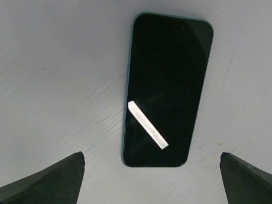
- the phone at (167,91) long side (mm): 146
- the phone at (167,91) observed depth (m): 0.217
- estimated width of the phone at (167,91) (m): 0.071
